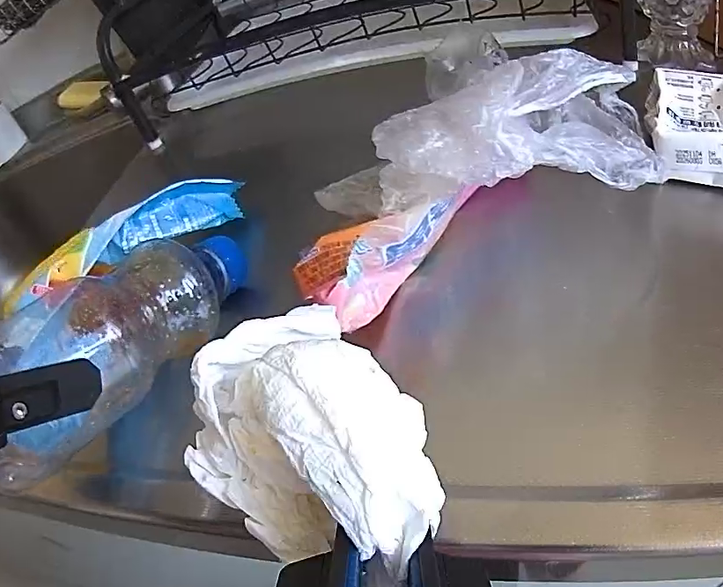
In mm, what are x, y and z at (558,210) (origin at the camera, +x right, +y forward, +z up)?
(95, 250, 43)

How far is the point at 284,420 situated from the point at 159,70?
1.254 ft

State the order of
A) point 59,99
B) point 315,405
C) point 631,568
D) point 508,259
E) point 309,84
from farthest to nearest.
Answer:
point 59,99
point 309,84
point 508,259
point 631,568
point 315,405

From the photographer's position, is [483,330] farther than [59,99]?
No

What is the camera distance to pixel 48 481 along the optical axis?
0.225 meters

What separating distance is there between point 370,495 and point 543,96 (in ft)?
0.590

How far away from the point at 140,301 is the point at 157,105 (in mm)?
319

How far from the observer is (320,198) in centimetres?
30.7

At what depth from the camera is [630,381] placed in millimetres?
178

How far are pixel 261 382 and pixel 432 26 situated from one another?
1.143ft

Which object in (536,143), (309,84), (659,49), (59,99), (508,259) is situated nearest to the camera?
(536,143)

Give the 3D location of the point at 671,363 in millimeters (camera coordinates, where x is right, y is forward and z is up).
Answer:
(115, 177, -22)

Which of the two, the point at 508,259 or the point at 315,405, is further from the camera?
the point at 508,259

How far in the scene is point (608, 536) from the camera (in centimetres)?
14.2

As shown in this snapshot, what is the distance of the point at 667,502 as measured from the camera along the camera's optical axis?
14.3cm

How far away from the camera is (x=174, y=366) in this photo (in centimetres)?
25.1

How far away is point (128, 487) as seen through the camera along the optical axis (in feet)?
0.689

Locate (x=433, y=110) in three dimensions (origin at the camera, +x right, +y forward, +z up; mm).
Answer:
(28, 206, 73)

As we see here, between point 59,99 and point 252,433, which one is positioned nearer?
point 252,433

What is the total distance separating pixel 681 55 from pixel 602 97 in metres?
0.146

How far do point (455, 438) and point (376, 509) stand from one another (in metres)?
0.092

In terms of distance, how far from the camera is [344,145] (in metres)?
0.347

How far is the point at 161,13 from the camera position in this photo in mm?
478
